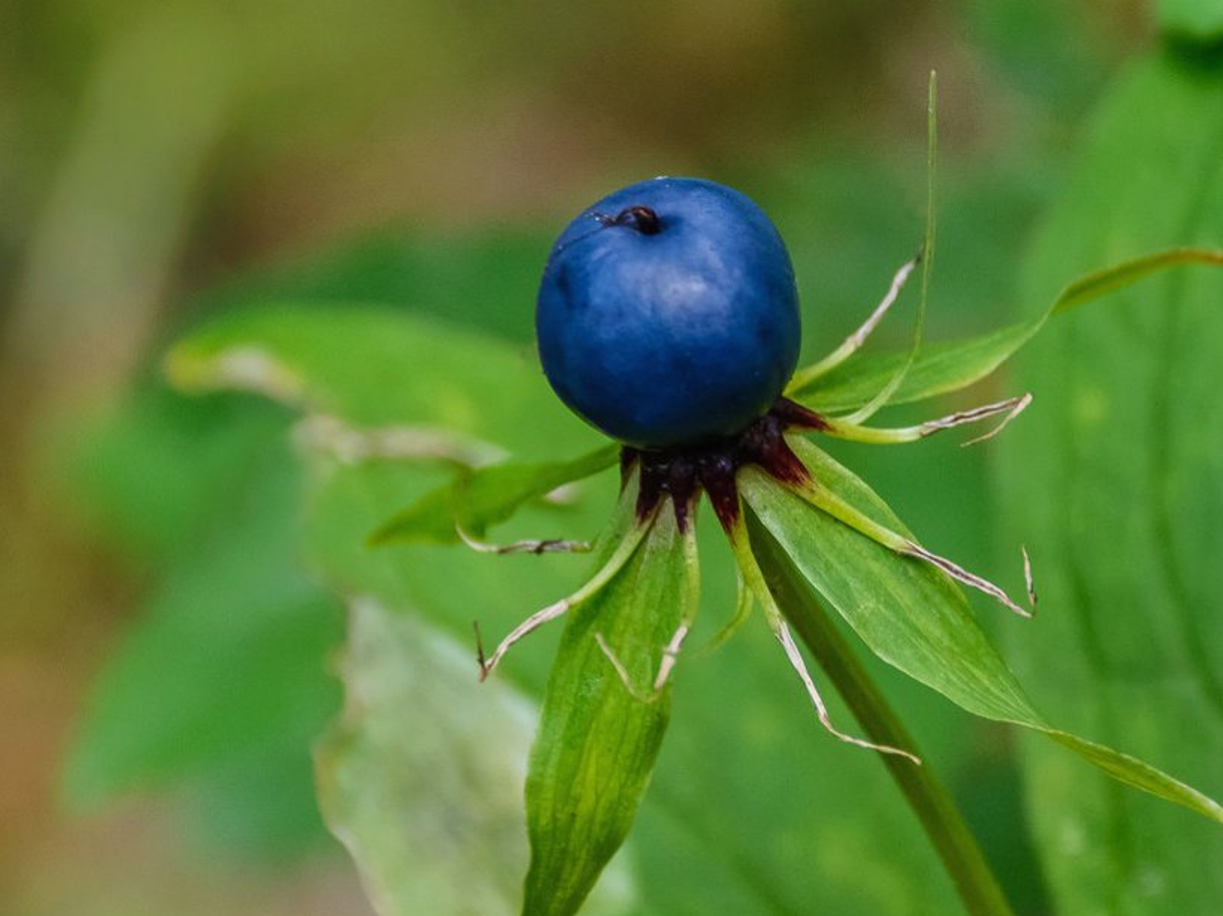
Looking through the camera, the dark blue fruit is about 10.7 cm away.
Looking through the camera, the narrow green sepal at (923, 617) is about 11.0 cm away.
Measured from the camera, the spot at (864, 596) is 11.0 cm away.
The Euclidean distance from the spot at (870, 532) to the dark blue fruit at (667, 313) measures 1.2 cm.
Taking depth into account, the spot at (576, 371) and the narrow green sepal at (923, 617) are 1.8 cm apart.
